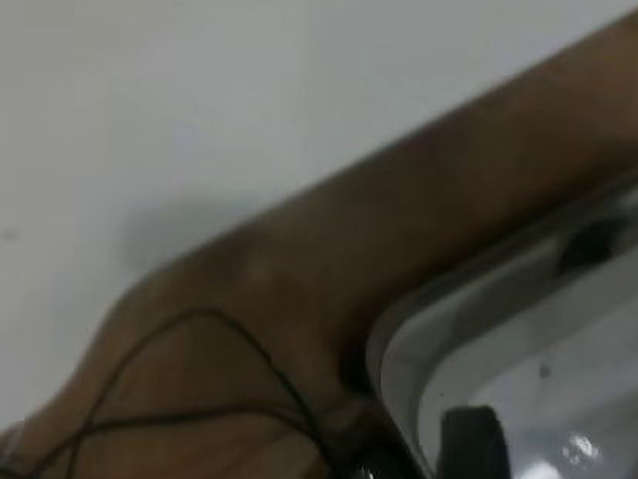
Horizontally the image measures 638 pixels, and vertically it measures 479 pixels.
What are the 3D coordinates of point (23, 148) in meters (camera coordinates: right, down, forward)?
(-0.099, -0.030, 0.327)

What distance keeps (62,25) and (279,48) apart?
0.240ft

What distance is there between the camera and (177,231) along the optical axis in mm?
331

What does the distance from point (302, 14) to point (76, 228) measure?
10.9cm

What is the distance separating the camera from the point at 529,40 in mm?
349

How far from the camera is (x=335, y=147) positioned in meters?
0.338

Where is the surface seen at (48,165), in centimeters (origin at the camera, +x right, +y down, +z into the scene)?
(-9.1, -2.5, 32.7)

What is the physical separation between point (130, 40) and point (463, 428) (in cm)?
24.7

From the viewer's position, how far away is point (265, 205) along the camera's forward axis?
335 mm

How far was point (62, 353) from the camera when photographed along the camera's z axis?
325 mm

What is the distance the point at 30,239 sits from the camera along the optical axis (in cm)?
32.6

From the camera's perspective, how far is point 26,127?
1.074 feet

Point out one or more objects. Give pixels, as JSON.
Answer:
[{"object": "pale glossy base plate", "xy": [618, 341]}]

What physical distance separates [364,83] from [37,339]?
143 millimetres

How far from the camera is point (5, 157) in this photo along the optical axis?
0.326 m
